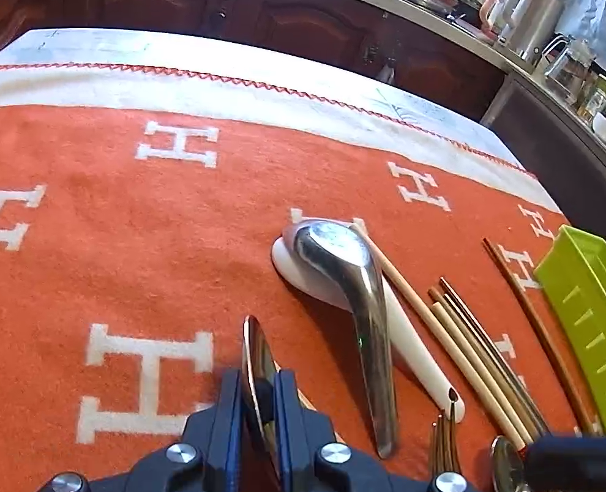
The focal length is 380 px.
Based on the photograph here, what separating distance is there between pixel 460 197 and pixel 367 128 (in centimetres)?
9.8

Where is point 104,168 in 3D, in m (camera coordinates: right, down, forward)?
(-0.102, -0.043, 0.175)

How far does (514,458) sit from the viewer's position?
130 millimetres

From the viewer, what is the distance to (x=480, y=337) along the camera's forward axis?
0.186m

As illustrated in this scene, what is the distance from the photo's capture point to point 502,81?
916 mm

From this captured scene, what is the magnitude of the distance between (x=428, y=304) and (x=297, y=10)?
2.464 feet

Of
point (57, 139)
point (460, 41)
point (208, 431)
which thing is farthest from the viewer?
point (460, 41)

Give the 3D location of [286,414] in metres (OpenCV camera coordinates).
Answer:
(-0.004, 0.043, 0.090)

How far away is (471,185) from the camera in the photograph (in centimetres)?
32.6

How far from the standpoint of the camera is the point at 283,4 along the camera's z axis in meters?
0.689

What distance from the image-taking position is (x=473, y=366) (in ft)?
0.559

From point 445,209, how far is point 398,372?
0.513ft

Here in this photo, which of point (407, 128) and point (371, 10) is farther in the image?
point (371, 10)

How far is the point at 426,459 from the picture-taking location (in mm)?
130

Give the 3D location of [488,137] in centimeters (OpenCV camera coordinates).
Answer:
(28.0, -16.5, 50.0)

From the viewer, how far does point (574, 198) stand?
0.699m

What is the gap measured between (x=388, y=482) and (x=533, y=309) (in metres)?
0.211

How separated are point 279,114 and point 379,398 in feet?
0.718

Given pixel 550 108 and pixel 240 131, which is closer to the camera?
pixel 240 131

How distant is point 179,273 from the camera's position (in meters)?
0.149

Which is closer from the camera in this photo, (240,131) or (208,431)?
(208,431)

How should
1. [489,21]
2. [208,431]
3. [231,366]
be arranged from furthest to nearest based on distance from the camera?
[489,21], [231,366], [208,431]

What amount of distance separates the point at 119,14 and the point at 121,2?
0.088 ft
